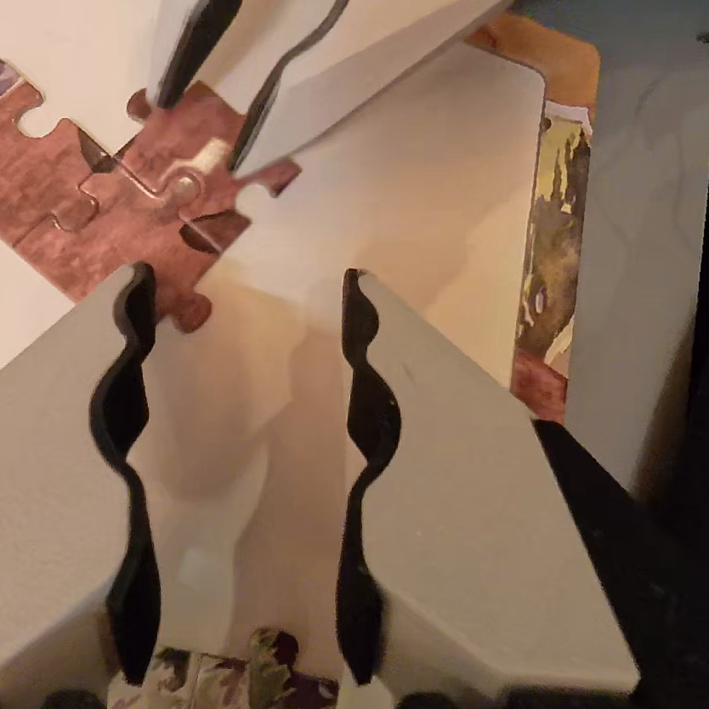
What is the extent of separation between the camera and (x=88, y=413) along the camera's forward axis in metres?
0.09

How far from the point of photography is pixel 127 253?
14.9 cm

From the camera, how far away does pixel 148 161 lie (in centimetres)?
15.6

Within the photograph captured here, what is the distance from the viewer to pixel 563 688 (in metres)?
0.07

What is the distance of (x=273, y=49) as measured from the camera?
0.17 meters

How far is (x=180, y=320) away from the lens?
0.15 metres

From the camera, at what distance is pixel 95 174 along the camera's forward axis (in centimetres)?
15.0

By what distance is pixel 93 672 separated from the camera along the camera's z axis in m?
0.07
